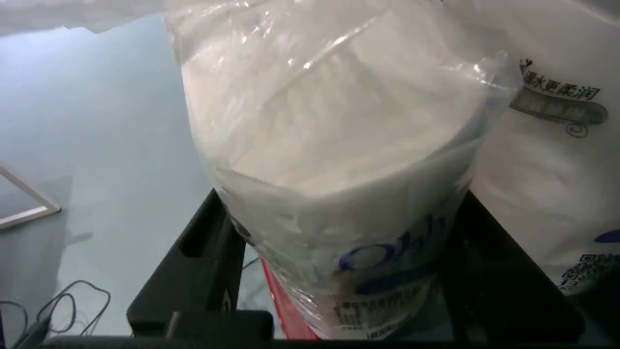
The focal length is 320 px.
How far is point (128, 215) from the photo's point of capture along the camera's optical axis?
1.28 m

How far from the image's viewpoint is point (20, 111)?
168.0cm

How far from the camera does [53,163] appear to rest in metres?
1.46

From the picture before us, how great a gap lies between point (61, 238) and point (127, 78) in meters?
0.97

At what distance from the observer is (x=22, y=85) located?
1.81 meters

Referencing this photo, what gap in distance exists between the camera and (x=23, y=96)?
1752 mm

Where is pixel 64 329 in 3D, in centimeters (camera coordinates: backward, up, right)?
(-102.8, -51.3, -80.6)

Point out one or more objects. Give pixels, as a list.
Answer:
- pack (339, 165)

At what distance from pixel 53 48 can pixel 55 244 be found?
4.851 ft

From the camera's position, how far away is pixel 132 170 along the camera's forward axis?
4.619 ft

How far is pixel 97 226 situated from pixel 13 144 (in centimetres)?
76.2

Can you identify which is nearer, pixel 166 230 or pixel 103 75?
pixel 166 230

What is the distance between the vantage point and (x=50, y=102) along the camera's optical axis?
1709mm

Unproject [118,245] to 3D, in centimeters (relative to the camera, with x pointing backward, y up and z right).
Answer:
(-120.8, -27.9, -73.6)

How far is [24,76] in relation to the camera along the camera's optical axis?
6.114 feet

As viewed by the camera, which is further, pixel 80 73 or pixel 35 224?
pixel 80 73

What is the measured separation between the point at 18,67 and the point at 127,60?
686mm

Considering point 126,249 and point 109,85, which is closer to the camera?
point 126,249
